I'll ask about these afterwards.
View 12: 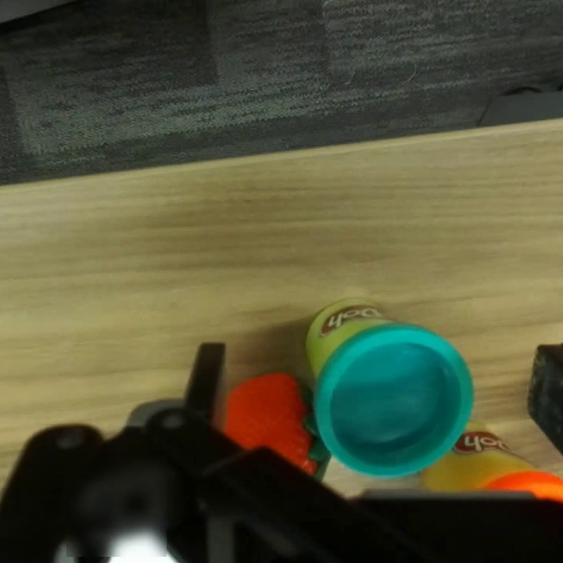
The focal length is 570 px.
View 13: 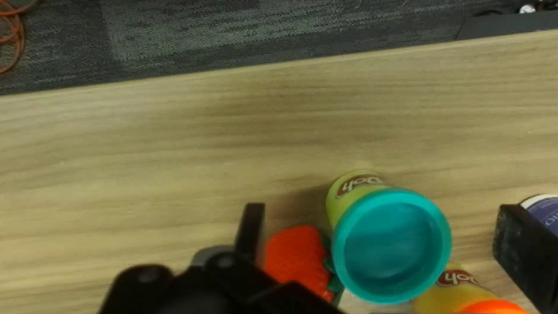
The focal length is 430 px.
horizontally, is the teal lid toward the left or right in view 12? Right
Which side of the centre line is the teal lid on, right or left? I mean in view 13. Right
